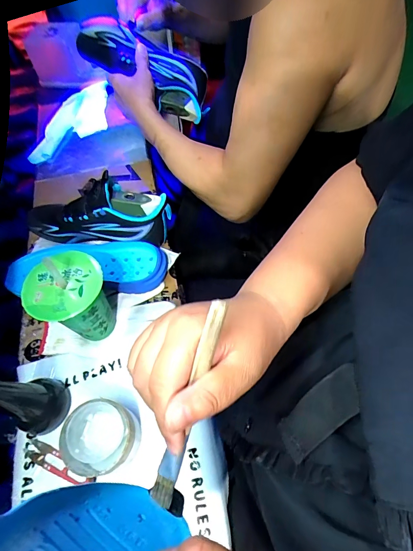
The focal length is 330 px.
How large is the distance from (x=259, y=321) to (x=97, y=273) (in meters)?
0.24

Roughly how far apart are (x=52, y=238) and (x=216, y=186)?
11.66 inches

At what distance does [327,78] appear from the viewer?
414mm

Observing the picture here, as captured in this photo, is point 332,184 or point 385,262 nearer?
point 385,262

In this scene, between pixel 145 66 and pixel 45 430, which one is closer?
pixel 45 430

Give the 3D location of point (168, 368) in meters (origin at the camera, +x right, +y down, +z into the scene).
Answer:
(-0.023, 0.056, 0.199)

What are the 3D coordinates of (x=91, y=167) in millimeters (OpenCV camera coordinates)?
(-243, -229, 692)

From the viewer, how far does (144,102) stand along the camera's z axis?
0.55 metres

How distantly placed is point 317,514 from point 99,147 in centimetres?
75.4

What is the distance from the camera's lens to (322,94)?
433mm

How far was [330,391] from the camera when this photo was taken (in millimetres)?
242

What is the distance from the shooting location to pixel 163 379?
19.7cm

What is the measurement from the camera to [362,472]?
216 mm

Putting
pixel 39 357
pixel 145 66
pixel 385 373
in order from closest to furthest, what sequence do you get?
pixel 385 373, pixel 39 357, pixel 145 66

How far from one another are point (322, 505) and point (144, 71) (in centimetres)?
65.4

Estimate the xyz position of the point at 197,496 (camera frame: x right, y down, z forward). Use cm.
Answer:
(-1.1, 26.4, 38.9)

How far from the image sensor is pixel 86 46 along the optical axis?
60.4 cm

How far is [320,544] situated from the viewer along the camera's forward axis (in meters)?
0.23

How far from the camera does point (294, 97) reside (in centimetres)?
42.6

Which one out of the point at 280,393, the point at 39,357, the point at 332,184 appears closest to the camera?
the point at 280,393

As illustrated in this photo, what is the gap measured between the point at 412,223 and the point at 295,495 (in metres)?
0.21

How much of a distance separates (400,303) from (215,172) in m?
0.36

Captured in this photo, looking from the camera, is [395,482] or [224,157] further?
[224,157]
